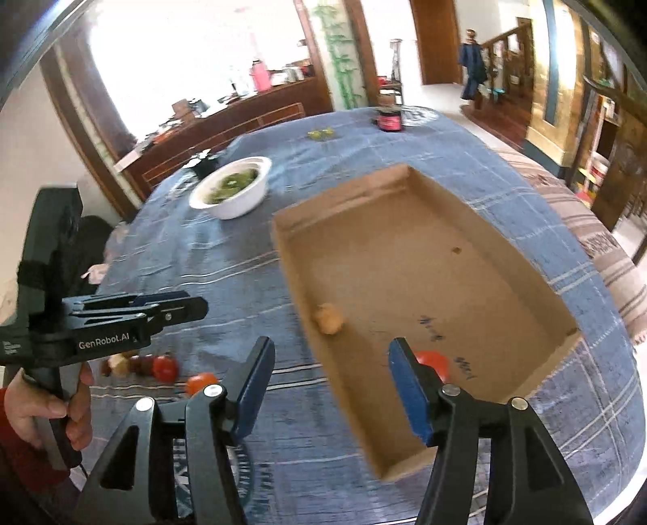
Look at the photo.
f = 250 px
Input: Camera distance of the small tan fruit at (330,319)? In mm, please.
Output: 216 mm
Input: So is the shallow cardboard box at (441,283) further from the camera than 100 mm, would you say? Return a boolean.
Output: True
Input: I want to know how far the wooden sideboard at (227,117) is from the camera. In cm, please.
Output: 93.0 cm
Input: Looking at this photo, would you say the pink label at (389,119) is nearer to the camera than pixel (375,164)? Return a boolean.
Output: False
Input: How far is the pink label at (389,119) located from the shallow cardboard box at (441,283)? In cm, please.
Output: 42.3 cm
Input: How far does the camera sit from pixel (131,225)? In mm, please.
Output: 513 mm
